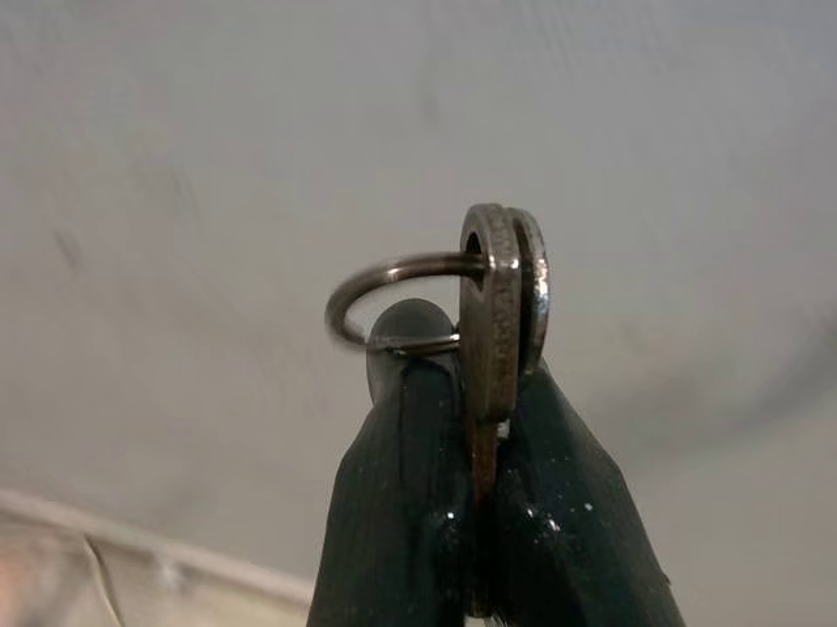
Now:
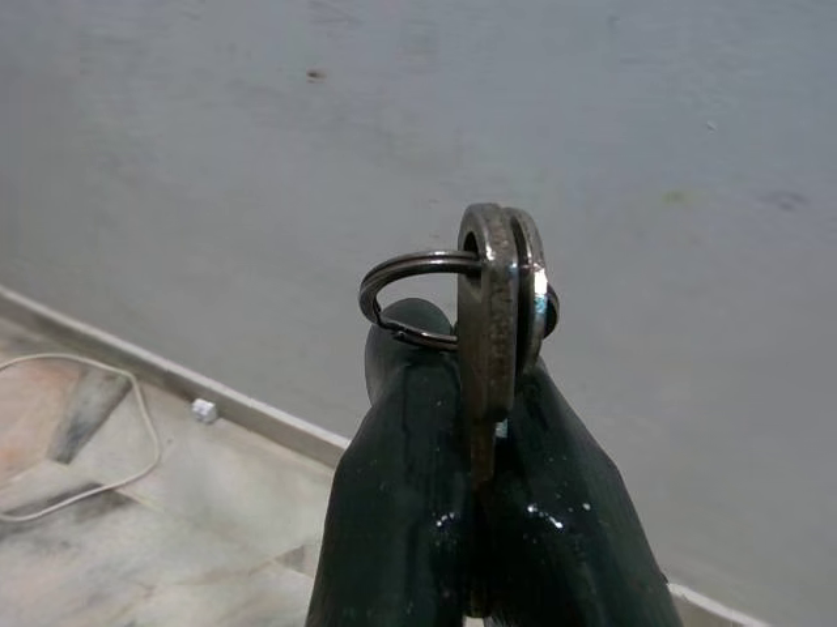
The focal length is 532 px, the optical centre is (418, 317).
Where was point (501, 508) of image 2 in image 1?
on the gripper
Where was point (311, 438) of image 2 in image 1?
[294, 597]
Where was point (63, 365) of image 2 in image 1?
[15, 553]
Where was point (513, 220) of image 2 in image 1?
on the gripper
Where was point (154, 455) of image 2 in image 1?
out of view
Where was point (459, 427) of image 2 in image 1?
on the gripper
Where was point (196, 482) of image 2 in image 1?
out of view
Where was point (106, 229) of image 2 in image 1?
out of view
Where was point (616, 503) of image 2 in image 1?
on the gripper
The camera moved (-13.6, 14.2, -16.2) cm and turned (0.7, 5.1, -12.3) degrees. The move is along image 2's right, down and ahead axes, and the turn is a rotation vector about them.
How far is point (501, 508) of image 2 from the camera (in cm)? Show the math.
Same point in image 1: it moves with the camera, so can't triangulate
Depth ≈ 5.9 cm
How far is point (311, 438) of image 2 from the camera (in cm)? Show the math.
Same point in image 1: (294, 597)
Lens distortion: small
Without the rotation = (294, 597) rotated by (-0.7, -5.1, 12.3) degrees = (182, 575)
Parallax in y = 575 − 438 = 137 px
Pixels from centre = 575 − 317 = 258 px
Depth = (focal length × move down − pixels from centre × move ahead) ÷ parallax = (532 × 14.2 − 258 × (-16.2)) ÷ 137 = (7554.4 − (-4179.6)) ÷ 137 = 11734 ÷ 137 = 85.6 cm
